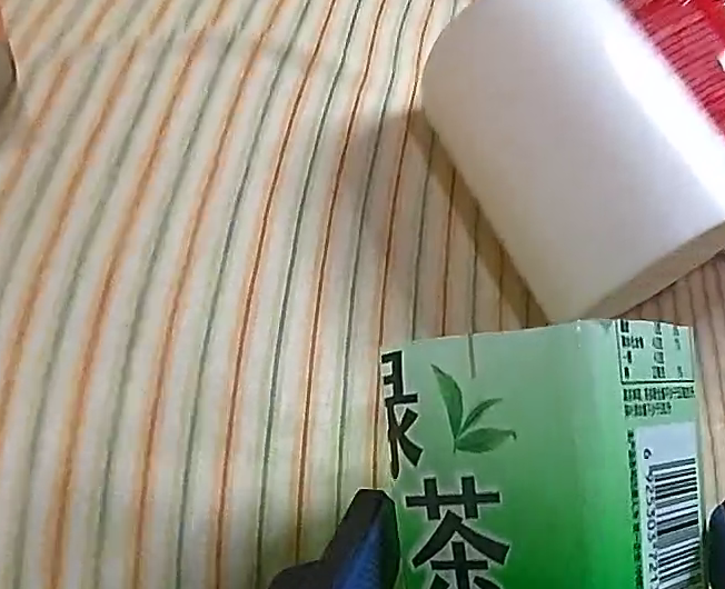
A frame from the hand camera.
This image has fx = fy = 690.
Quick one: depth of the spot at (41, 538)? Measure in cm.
around 13 cm
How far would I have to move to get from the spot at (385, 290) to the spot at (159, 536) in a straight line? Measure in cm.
around 9 cm
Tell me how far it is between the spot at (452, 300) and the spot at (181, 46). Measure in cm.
around 12 cm
